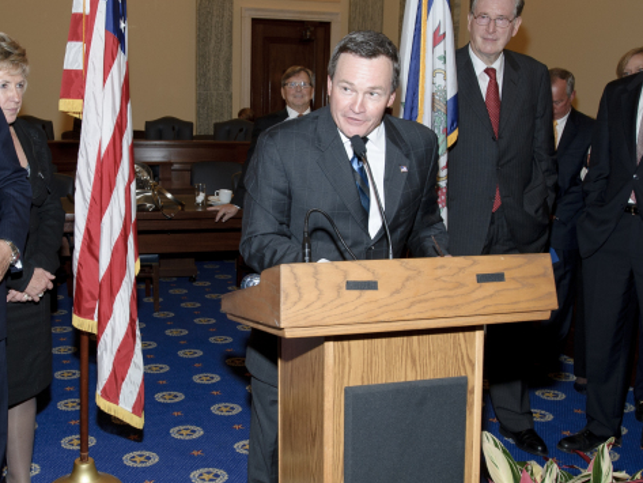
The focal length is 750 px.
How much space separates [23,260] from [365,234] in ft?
3.76

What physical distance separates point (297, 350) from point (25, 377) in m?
1.27

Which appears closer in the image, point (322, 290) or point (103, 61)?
point (322, 290)

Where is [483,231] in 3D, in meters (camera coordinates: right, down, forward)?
(0.64, -0.04, 3.11)

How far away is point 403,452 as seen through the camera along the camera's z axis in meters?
1.51

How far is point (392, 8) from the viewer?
11997mm

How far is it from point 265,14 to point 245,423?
880 cm

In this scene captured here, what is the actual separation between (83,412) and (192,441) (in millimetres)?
800

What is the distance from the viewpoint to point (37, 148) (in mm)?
2486

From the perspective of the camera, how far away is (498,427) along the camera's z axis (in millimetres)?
3723

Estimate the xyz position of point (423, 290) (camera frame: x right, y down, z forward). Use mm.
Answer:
(176, 87, 1356)

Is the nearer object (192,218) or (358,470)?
(358,470)

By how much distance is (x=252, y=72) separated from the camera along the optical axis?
11.5m

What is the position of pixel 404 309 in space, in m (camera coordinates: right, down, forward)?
(0.14, 0.12, 1.34)

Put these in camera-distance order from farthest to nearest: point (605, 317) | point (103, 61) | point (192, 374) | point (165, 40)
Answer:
point (165, 40) > point (192, 374) > point (605, 317) > point (103, 61)

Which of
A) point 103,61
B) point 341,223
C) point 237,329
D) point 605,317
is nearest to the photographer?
point 341,223

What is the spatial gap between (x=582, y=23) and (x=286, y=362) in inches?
351

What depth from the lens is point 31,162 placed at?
2421 mm

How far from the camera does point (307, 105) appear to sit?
493 cm

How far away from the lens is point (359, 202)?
6.34 feet

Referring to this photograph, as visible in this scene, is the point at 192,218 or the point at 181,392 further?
the point at 192,218

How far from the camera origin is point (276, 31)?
37.8ft

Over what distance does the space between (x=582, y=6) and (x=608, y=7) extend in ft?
1.42
